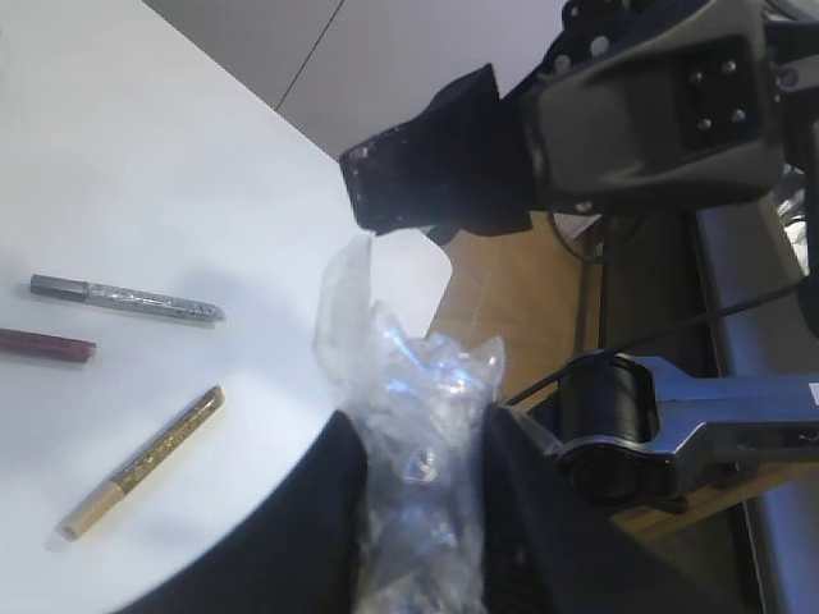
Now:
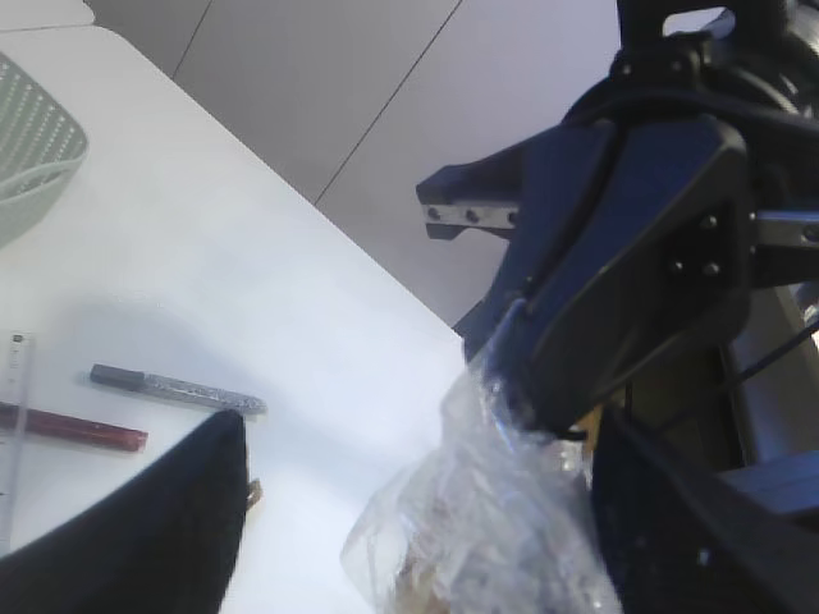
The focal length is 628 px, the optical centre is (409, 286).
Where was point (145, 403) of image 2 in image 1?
[91, 313]
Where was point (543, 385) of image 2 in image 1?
moved
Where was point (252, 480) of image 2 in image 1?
[212, 386]
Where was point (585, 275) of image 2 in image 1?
moved
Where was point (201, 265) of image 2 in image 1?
[145, 170]
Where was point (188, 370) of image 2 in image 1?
[137, 279]
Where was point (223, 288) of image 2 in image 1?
[171, 194]
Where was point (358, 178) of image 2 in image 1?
[321, 82]
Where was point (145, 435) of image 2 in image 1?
[93, 346]
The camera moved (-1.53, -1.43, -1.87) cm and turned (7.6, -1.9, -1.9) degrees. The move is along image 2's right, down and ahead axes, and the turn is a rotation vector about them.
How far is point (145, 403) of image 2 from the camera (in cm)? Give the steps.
Match in image 1: (91, 313)
Lens distortion: small
Without the rotation = (91, 313) rotated by (-7.6, 1.9, 1.9) degrees = (111, 386)
Parallax in x = 111 - 145 = -34 px
Pixels from centre = 111 - 409 = -298 px
Depth = (focal length * move right - pixels from centre * move ahead) / parallax = (628 * (-1.53) - (-298) * (-1.87)) / (-34) = (-960.84 - 557.26) / (-34) = -1518.1 / (-34) = 44.6 cm
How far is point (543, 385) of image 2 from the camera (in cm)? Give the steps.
Match in image 1: it moved, so can't triangulate
Depth ~ 12.7 cm
